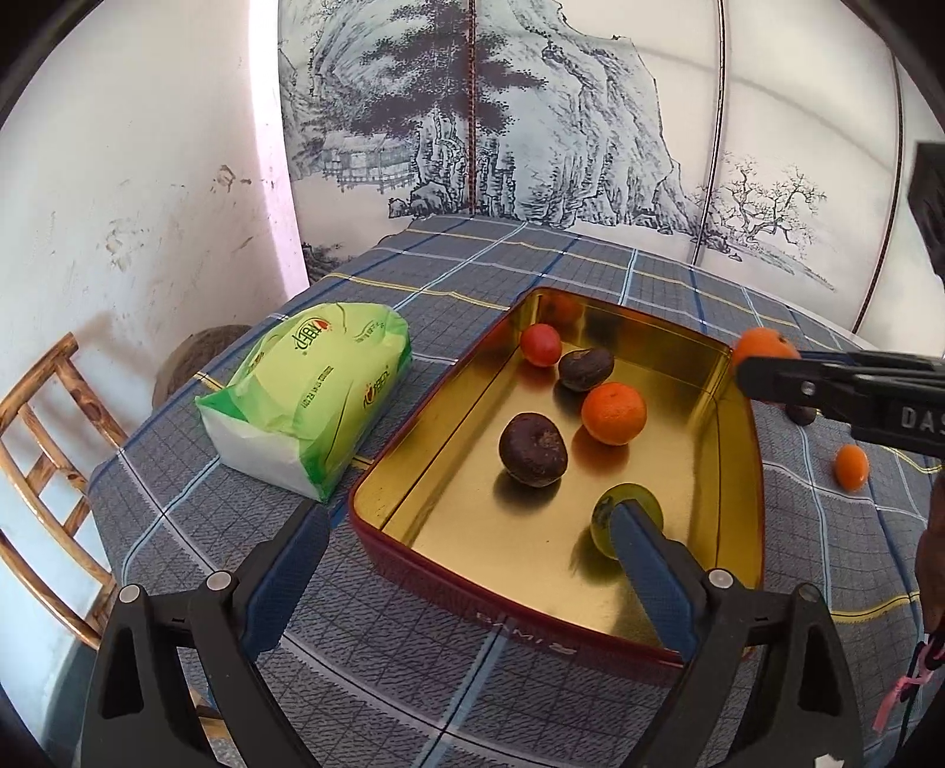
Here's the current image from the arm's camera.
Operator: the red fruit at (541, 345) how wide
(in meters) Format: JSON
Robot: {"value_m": 0.033}
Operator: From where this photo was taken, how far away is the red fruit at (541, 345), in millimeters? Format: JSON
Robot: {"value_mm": 266}
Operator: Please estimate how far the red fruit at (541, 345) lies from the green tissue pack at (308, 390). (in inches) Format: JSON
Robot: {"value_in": 6.6}
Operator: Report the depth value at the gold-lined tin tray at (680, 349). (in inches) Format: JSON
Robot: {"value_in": 10.1}
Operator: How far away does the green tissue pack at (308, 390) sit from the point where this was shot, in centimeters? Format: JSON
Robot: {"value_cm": 17.8}
